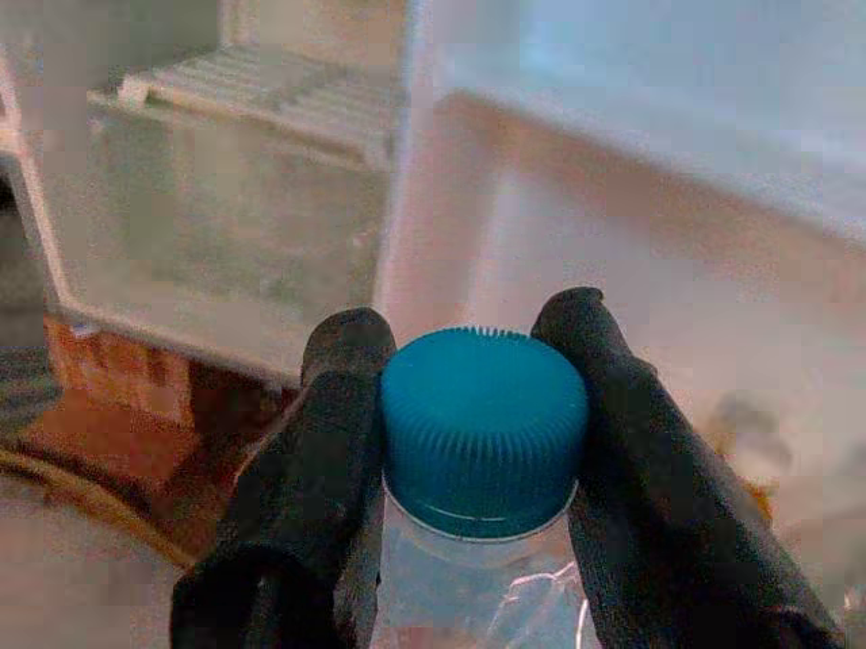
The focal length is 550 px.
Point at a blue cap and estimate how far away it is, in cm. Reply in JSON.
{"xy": [482, 404], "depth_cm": 7.2}
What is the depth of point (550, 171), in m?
0.295
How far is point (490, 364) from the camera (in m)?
0.080
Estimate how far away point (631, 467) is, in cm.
6.3
